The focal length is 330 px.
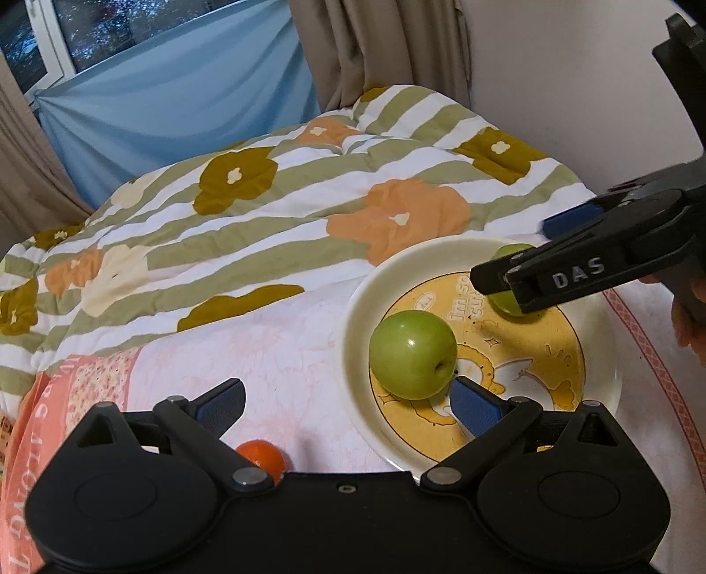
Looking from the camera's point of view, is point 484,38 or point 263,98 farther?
point 263,98

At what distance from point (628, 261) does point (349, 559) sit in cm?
11.9

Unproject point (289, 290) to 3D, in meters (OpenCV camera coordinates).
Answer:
(-0.097, -0.027, 0.543)

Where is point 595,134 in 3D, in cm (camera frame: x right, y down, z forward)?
(67.9, -47.5, 61.8)

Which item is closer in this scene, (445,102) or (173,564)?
(173,564)

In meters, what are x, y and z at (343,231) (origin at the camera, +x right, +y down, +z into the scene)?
(-0.009, -0.141, 0.606)

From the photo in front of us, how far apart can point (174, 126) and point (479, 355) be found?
139.0 cm

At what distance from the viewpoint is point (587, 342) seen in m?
0.193

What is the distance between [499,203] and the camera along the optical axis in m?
0.580

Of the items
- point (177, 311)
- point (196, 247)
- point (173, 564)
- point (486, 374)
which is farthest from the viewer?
point (196, 247)

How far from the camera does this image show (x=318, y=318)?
0.891 ft

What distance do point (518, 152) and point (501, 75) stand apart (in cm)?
51.7

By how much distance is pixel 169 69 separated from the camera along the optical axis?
0.884m

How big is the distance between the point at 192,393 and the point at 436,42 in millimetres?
1370

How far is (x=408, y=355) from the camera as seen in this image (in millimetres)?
179

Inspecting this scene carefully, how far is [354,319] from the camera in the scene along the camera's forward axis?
227 millimetres

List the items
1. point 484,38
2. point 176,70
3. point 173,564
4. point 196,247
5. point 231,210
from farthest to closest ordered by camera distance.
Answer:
point 176,70, point 484,38, point 231,210, point 196,247, point 173,564

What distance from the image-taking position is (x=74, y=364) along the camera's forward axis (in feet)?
0.986

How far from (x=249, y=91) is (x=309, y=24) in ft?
1.297

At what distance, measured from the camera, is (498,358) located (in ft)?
0.698

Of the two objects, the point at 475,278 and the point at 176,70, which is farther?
the point at 176,70

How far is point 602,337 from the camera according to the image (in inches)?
7.07

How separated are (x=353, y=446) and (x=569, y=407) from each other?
14.8cm
